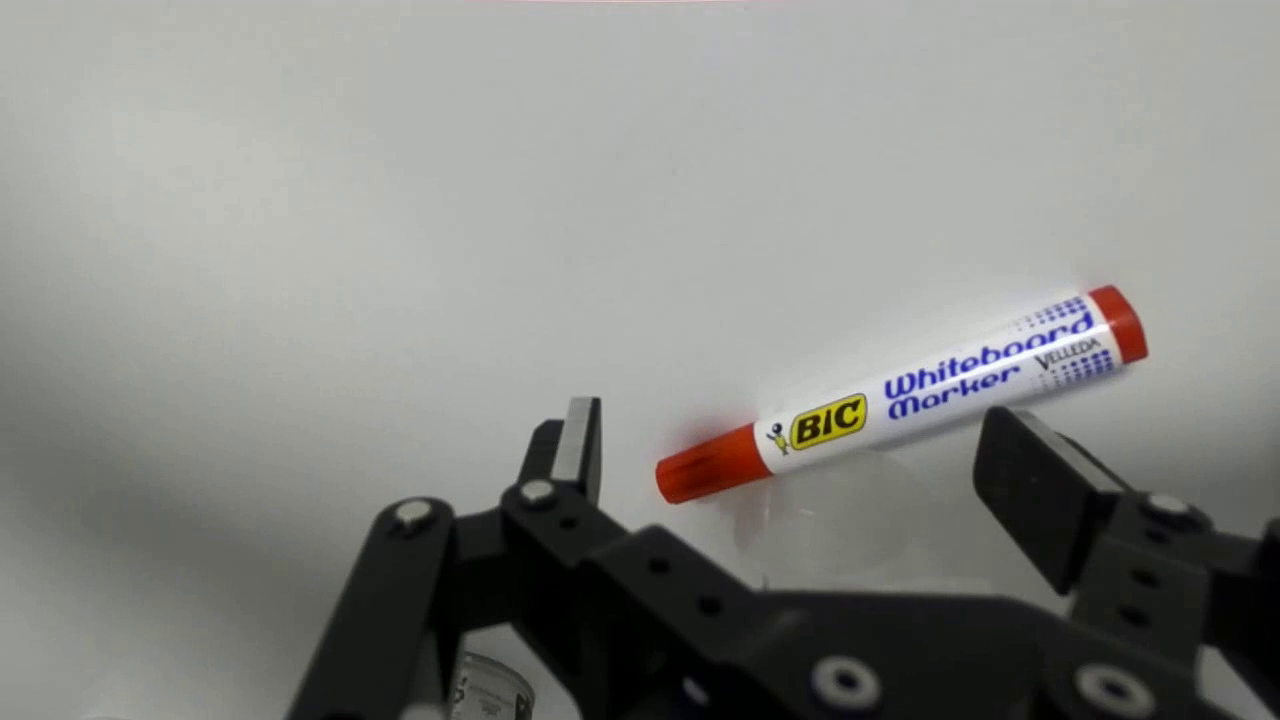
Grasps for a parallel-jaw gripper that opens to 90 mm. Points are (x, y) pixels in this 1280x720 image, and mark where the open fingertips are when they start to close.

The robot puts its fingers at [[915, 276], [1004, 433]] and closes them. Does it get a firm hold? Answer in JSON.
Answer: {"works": true}

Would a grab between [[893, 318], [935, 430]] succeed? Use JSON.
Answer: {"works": true}

